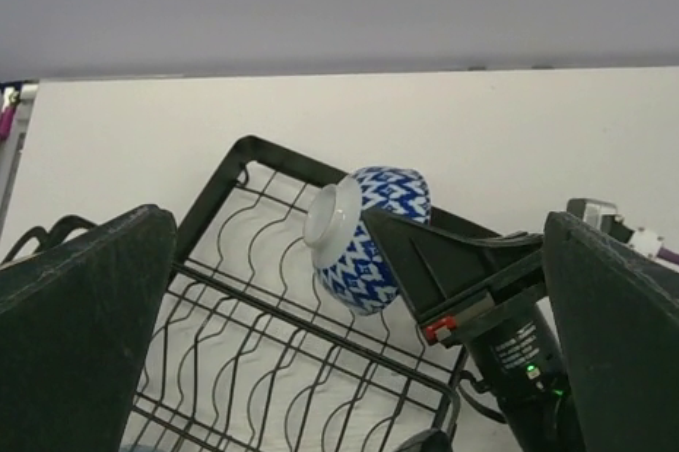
[request] Quick one: lateral offset from the jaws to the patterned bowl near x=381, y=187? In inches, please.
[reply] right by 0.3
[request] Along the gripper's pointing direction, would the patterned bowl near x=381, y=187 lie beyond a 3in advance?
[reply] Yes.
